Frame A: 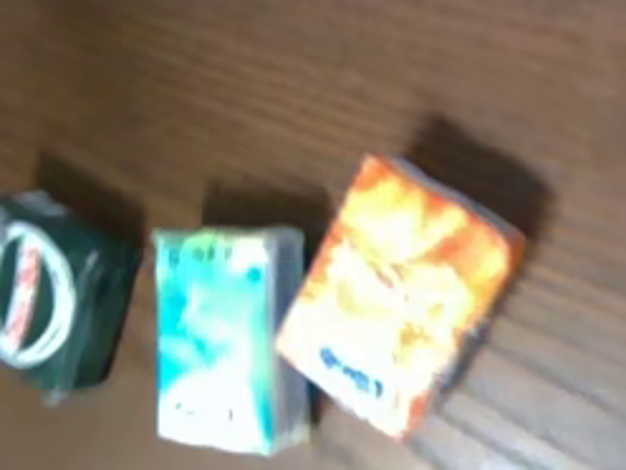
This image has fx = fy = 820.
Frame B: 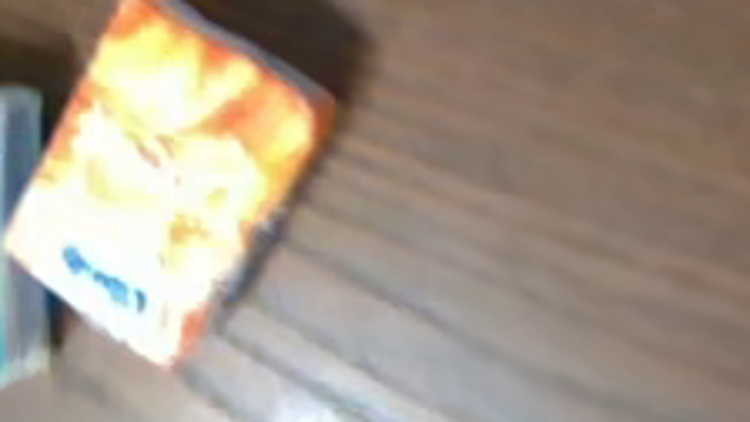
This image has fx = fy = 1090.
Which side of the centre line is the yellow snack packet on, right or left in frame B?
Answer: left
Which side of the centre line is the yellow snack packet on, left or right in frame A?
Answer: right
